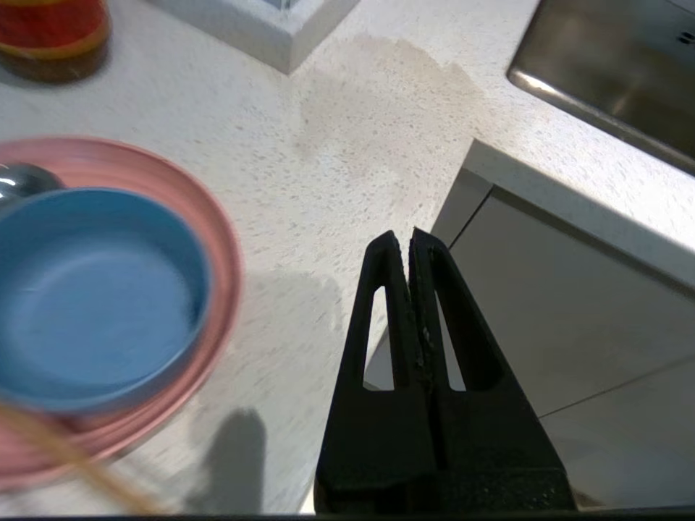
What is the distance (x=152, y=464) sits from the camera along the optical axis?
0.838 feet

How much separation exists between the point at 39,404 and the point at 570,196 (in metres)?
0.426

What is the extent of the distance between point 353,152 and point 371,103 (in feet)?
0.215

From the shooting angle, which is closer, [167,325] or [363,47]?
[167,325]

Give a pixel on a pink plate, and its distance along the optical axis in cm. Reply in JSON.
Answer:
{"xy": [224, 239], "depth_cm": 30.2}

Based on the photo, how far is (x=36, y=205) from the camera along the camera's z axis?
0.803ft

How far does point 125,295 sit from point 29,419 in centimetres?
7.6

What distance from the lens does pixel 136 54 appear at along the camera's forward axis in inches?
16.05

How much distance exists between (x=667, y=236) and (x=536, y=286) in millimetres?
197

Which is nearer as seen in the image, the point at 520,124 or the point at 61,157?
the point at 61,157

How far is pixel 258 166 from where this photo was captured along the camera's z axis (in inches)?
14.39

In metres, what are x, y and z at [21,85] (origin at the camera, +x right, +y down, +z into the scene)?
(-0.248, -0.133, 0.370)

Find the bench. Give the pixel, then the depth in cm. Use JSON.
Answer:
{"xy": [369, 137], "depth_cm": 40.1}

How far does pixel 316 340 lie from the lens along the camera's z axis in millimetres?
301

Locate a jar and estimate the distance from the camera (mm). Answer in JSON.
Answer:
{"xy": [40, 28], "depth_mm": 336}

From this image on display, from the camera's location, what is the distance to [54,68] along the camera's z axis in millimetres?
363

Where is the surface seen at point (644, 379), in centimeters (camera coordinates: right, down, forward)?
(41.8, 16.8, 64.1)

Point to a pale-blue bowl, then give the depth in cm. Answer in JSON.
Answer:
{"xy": [71, 305], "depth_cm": 26.6}

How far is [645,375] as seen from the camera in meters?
0.633

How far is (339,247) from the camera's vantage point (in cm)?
33.9
